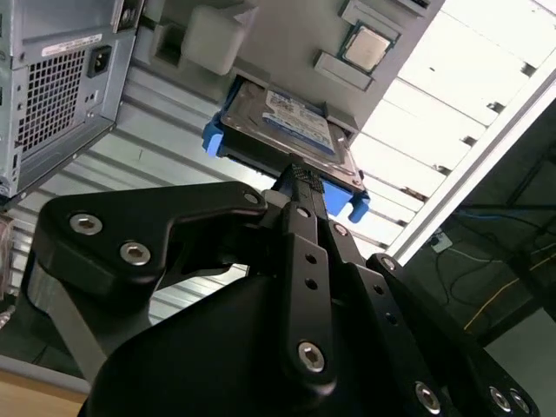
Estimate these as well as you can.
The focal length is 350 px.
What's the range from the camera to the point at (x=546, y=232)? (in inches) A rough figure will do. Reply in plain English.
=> From the viewpoint of this photo, the point at (x=546, y=232) is 54 inches away.
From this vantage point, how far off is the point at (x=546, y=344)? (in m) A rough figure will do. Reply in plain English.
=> The point at (x=546, y=344) appears at a camera distance of 1.50 metres.
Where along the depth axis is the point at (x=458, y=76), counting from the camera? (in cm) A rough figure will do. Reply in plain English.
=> The z-distance from the camera to the point at (x=458, y=76) is 33 centimetres.
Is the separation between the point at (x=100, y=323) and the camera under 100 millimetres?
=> Yes.
